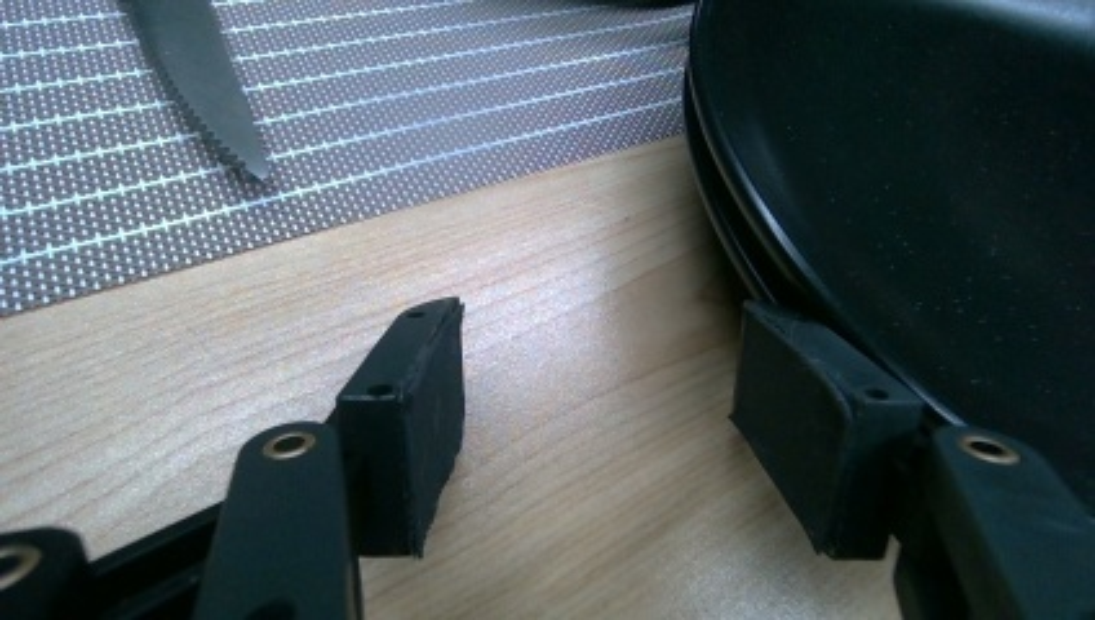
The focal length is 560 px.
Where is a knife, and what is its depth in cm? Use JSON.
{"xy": [187, 58], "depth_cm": 13.7}
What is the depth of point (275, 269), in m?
0.12
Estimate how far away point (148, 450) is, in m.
0.09
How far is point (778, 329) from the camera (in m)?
0.08
